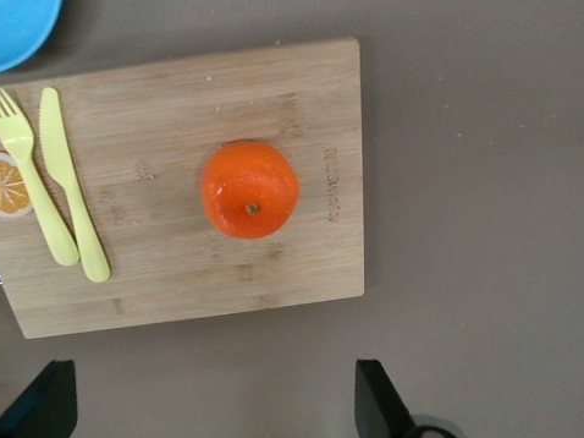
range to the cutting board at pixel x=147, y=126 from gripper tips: 24.5 cm
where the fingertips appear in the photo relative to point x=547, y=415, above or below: above
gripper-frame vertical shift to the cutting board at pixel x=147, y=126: 9.4 cm up
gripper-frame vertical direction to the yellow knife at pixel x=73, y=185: up
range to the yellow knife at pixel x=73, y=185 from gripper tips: 26.5 cm
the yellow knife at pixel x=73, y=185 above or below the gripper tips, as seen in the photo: above
